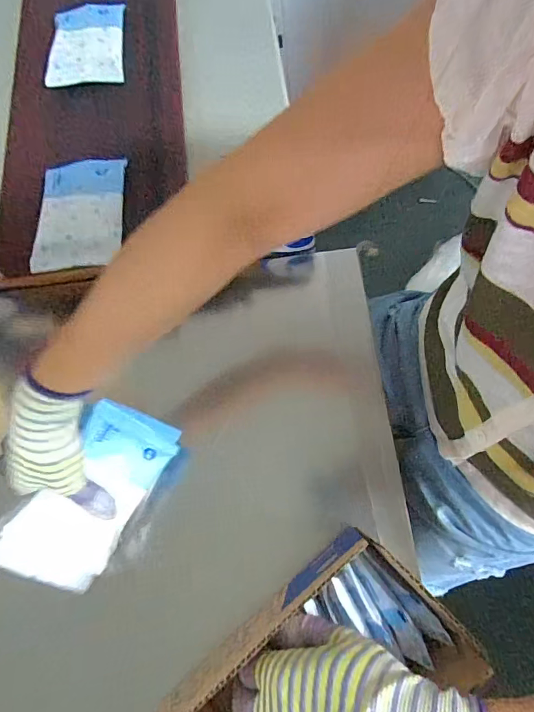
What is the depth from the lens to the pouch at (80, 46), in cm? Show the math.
Edges: (86, 4), (86, 84)
Physical size across the line of sight ≈ 9.8 cm
Apparent size = 84 − 4 = 80 px
Focal length ≈ 440 px
Distance from the camera = focal length × physical size / apparent size = 440 × 9.8 / 80 = 53.9 cm
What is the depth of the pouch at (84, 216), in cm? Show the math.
Edges: (78, 161), (78, 268)
Physical size across the line of sight ≈ 11.0 cm
Apparent size = 268 − 161 = 107 px
Distance from the camera = focal length × physical size / apparent size = 440 × 11.0 / 107 = 45.2 cm
